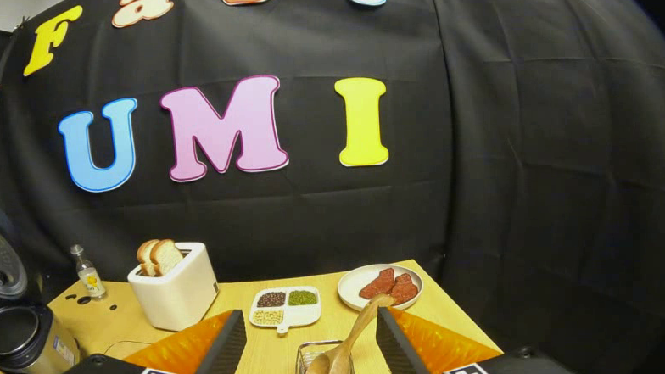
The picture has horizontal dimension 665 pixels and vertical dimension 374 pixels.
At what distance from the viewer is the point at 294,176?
2.630 feet

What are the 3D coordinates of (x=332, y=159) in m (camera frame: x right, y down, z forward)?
(0.002, -0.098, 0.830)

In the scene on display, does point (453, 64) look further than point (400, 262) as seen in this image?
Yes

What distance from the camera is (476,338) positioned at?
1.260ft

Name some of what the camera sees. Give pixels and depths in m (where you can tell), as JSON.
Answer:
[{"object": "white toaster", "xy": [177, 287], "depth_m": 0.448}, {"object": "cooker", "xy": [19, 343]}, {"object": "small bottle", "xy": [86, 272], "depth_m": 0.481}]

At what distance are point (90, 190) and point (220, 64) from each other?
24.29 inches

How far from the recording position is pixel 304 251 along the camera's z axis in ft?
2.770

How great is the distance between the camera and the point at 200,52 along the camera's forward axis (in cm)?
65.6

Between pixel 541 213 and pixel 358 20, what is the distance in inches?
38.62

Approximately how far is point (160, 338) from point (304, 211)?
579 mm

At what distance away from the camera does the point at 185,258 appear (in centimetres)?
52.3

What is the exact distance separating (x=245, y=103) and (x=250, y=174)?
237mm

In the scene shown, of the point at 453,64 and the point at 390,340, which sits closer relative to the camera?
the point at 390,340

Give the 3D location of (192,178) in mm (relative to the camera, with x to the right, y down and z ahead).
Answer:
(-403, -30, 712)

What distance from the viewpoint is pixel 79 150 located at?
0.569m

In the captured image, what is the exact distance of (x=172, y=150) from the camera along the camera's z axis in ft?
2.239

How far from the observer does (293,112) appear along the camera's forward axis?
30.56 inches

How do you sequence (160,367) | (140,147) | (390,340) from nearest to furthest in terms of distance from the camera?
(160,367)
(390,340)
(140,147)
